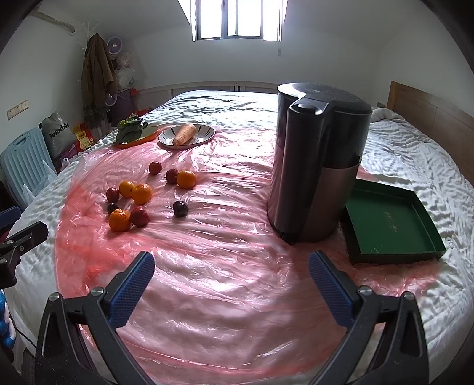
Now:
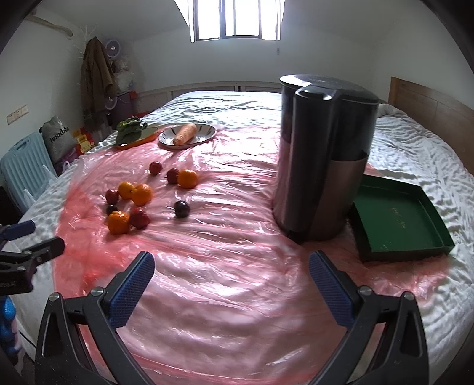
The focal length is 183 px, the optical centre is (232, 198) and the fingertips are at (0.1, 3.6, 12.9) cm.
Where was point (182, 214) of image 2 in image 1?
[180, 213]
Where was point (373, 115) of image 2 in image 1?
[365, 125]
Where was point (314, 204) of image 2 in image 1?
[306, 207]
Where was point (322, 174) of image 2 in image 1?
[313, 180]
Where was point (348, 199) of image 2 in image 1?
[339, 203]
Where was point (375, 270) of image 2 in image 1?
[364, 272]
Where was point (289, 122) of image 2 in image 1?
[283, 131]
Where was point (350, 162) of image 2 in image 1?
[341, 169]
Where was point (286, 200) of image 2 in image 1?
[279, 203]
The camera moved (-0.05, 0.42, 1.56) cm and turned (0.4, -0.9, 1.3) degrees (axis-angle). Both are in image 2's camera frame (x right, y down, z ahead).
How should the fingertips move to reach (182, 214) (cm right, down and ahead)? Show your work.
Match in image 1: (180, 213)
Lens distortion: small
Corrected for the turn = (180, 213) rotated by (-0.4, 0.9, -1.3) degrees = (183, 215)
Parallax in x = 183 - 182 = 1 px, too small to triangulate
Estimated depth ≈ 29.0 cm
Right of the camera ≈ -8.1 cm
Down from the camera ≈ 2.5 cm
From the fingertips = (right, down, depth) - fingertips = (-8.1, 2.5, 29.0) - (0.1, 3.6, 12.9) = (-8.2, -1.1, 16.1) cm
Would the fingertips close on that exact spot? no
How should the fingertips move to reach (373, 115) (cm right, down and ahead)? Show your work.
Match in image 1: (365, 125)
Lens distortion: too large to triangulate
Estimated depth ≈ 14.2 cm
Right of the camera ≈ 15.9 cm
Down from the camera ≈ -9.3 cm
From the fingertips = (right, down, depth) - fingertips = (15.9, -9.3, 14.2) - (0.1, 3.6, 12.9) = (15.8, -12.9, 1.3) cm
Would the fingertips close on that exact spot? no
